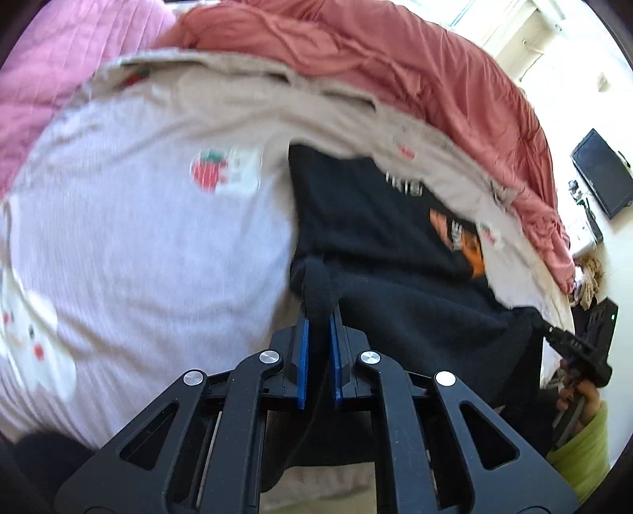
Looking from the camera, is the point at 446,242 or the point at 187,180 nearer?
the point at 187,180

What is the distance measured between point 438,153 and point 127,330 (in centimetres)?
71.6

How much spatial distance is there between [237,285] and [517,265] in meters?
0.677

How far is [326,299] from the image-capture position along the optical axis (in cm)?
11.3

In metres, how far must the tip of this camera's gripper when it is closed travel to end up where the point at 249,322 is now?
0.081

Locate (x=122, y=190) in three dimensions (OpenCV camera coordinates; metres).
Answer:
(-0.207, -0.066, 0.194)

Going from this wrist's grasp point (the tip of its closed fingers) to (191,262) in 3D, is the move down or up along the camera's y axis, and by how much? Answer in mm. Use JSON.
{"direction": "up", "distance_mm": 26}

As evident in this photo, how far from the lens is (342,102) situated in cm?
48.7

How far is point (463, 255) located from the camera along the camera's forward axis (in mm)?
352

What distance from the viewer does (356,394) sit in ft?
0.206

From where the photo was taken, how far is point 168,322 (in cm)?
15.8

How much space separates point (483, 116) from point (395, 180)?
62.7cm

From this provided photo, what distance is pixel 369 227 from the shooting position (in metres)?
0.276

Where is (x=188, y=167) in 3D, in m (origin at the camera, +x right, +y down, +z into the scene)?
(-0.151, -0.101, 0.247)

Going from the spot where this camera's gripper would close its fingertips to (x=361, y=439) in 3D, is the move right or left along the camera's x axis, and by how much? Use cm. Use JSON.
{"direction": "right", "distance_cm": 2.6}

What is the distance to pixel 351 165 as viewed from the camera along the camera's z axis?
0.318 metres

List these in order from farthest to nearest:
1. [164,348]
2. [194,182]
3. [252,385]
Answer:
1. [194,182]
2. [164,348]
3. [252,385]

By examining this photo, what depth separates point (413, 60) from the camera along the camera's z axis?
48.2cm

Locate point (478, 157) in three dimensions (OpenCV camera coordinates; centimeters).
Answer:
(53.1, -31.1, 62.6)

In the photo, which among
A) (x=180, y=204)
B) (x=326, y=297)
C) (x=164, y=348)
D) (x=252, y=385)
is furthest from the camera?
(x=180, y=204)

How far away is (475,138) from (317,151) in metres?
0.670

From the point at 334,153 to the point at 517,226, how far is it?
2.500 ft

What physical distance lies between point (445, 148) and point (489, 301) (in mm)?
468

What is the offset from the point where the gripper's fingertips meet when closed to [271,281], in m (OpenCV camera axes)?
(-0.040, -0.009, 0.086)

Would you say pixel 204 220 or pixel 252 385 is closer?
pixel 252 385

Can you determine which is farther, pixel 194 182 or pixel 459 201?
pixel 459 201

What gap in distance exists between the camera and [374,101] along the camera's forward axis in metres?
0.509
